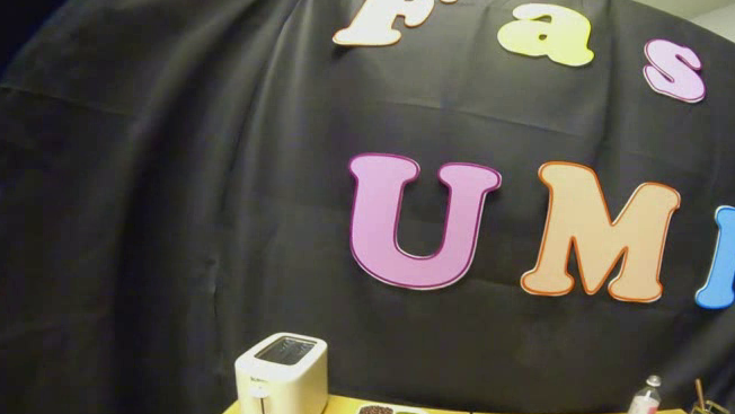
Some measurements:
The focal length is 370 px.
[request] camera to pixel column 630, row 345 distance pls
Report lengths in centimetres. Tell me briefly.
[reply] Roughly 59.2cm from the viewpoint.
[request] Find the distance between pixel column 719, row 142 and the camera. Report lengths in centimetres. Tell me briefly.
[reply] 57.3cm from the camera.
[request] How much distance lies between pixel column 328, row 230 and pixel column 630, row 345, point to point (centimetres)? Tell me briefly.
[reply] Somewhere around 74.8cm.
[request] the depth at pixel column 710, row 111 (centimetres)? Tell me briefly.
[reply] Close to 58.4cm.
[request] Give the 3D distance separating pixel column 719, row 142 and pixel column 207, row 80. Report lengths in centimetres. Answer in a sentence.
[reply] I'd say 124.9cm.
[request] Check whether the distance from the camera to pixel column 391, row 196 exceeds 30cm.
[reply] yes
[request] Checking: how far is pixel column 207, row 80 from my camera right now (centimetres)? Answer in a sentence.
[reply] Pixel column 207, row 80 sits about 75.2cm away.
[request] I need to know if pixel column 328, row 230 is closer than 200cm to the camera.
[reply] yes
